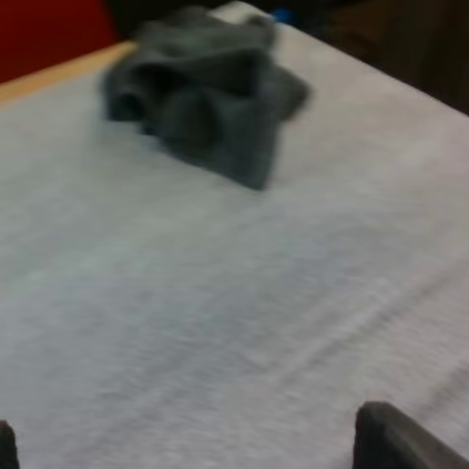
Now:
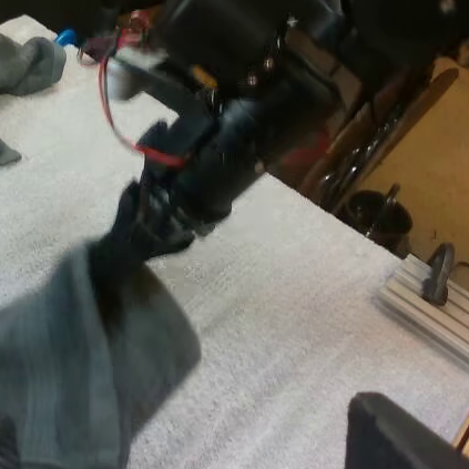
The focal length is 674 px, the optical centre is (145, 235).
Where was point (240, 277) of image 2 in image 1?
[453, 212]
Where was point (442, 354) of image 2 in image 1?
out of view
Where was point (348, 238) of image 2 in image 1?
out of view
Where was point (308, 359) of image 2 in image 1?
out of view
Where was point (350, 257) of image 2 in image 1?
out of view
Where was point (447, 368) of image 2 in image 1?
out of view
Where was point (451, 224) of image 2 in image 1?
out of view
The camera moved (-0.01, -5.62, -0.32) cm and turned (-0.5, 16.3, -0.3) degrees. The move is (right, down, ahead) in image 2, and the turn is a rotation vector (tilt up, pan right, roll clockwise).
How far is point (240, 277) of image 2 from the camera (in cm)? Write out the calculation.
Match in image 1: (453, 212)
Lens distortion: small
With the camera's turn undone = (453, 212) rotated by (0.5, -16.3, 0.3) degrees = (243, 209)
Parallax in y = 209 − 277 = -68 px
Pixels from centre = 209 − 235 = -26 px
Depth = (focal length × move down − pixels from centre × move ahead) / parallax = (674 × (-5.62) − (-26) × (-0.32)) / (-68) = (-3787.88 − 8.32) / (-68) = -3796.2 / (-68) = 55.8 cm
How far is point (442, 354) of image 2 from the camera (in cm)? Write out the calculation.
Match in image 1: out of view, so can't triangulate
Depth by eye ≈ 54.8 cm
